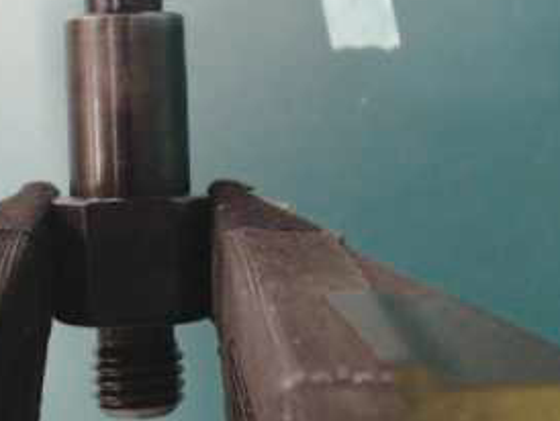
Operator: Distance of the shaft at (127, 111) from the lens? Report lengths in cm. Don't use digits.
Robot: fifteen centimetres
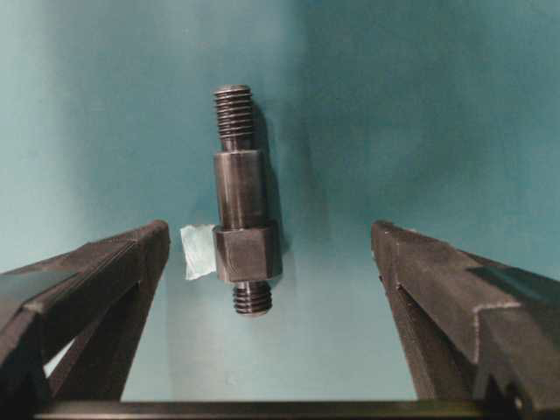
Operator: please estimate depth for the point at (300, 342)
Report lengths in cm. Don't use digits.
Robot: eighteen centimetres
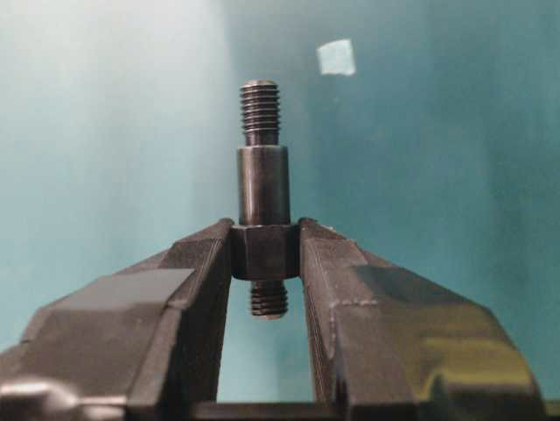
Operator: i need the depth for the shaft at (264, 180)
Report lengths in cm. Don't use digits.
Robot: sixteen centimetres
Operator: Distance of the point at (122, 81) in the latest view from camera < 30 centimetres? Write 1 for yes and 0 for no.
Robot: 1
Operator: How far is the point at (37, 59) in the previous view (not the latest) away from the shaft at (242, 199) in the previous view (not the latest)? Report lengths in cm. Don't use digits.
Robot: seven centimetres
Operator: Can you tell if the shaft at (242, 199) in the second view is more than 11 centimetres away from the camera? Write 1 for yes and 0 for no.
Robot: 1
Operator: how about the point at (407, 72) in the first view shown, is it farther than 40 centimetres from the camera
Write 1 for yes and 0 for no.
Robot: 0
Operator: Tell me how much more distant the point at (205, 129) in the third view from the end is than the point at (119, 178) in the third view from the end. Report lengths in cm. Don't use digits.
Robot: seven centimetres
